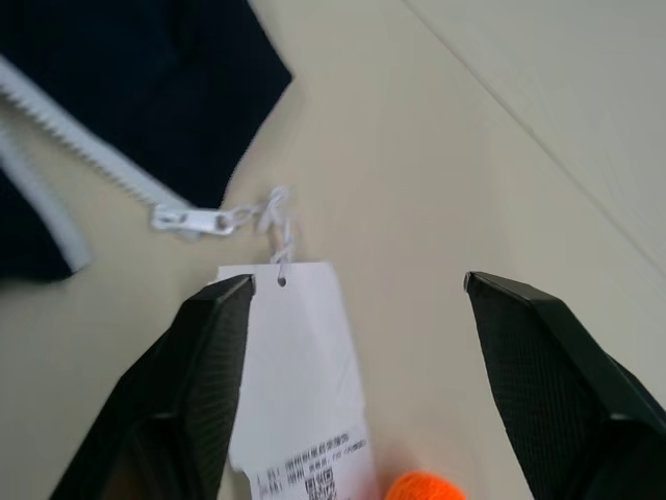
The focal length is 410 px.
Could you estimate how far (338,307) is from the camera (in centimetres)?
19.4

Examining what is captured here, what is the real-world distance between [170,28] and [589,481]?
20.7 centimetres

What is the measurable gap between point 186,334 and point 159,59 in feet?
0.49

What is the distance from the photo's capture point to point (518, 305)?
0.250 feet

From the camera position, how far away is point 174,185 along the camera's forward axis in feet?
0.55

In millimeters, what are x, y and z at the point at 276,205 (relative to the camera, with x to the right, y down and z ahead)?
(-24, -21, 196)

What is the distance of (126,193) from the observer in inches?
6.73

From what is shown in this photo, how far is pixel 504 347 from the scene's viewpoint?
82 millimetres

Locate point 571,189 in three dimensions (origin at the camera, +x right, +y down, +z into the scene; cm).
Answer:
(19.0, -4.7, 31.7)

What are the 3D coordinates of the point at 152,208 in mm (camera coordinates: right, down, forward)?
(-71, -17, 167)

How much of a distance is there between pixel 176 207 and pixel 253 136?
4.9cm

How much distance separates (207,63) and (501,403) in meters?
0.18

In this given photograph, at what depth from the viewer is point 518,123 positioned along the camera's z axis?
316 millimetres

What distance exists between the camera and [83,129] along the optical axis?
15.4 centimetres

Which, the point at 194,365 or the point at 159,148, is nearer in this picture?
the point at 194,365

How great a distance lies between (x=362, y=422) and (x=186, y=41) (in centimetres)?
18.8

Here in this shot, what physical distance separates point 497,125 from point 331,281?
0.652ft

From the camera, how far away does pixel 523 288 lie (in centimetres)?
8.3

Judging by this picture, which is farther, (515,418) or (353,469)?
(353,469)

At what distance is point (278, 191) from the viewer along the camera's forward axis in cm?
19.5

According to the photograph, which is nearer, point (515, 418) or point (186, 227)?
point (515, 418)
